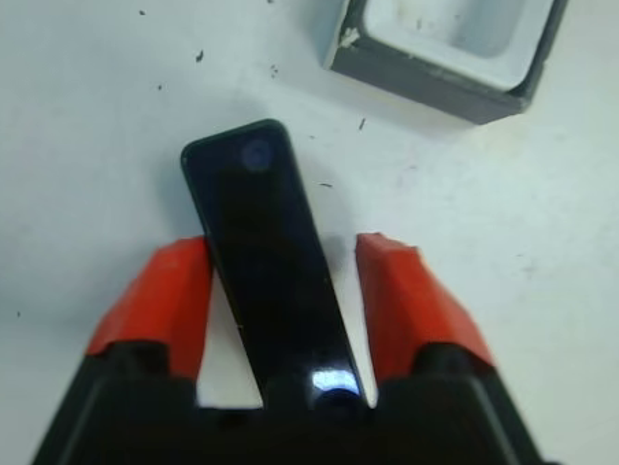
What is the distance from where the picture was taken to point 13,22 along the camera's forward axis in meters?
0.104

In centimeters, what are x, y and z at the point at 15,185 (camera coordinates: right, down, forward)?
(-7.8, -1.3, 10.6)

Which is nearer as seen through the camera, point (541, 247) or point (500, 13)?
point (500, 13)

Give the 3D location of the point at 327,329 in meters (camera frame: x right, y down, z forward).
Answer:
(0.005, 0.025, 0.104)

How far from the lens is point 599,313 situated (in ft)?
0.442

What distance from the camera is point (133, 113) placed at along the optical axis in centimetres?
11.0

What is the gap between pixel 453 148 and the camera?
0.124 metres

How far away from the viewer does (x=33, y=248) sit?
0.107m

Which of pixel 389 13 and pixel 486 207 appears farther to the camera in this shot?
pixel 486 207

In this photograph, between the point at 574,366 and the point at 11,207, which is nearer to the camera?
the point at 11,207

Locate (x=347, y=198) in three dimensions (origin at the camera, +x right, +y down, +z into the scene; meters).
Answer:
(0.011, -0.010, 0.120)

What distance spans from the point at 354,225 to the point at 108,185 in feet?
0.226

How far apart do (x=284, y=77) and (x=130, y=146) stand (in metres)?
0.045

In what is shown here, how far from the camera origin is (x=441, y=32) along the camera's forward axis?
0.118 meters

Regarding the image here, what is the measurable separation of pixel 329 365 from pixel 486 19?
9.7 centimetres

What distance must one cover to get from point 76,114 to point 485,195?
0.116m

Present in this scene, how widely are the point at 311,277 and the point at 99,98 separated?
7.2cm

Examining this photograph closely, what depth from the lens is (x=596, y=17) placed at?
12.8cm

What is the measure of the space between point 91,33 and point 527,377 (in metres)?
0.162

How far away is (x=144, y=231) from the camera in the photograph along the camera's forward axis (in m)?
0.111

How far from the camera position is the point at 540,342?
0.132 metres
